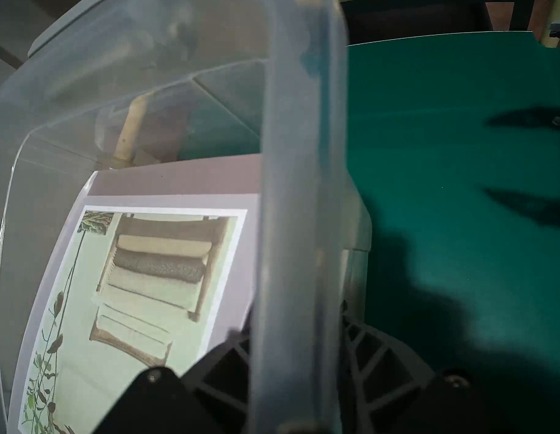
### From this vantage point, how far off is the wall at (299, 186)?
3.0 inches.

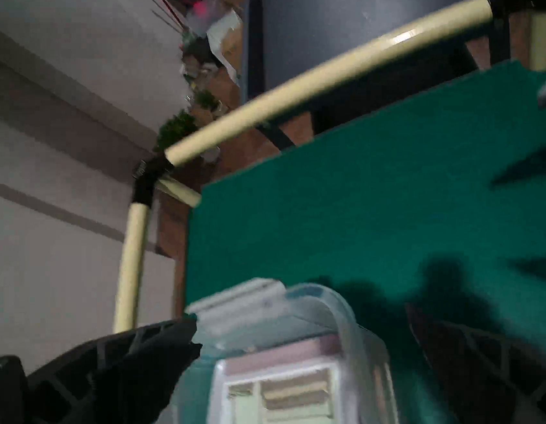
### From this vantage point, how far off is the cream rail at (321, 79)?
14.3 inches.

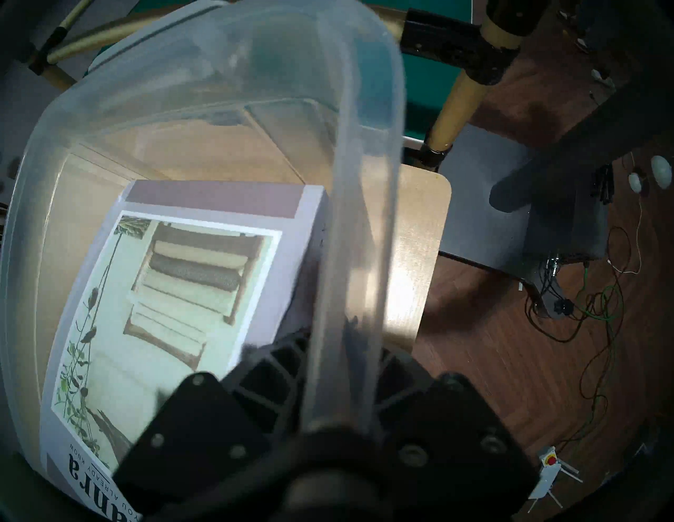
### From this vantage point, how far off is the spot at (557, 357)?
39.6 inches.

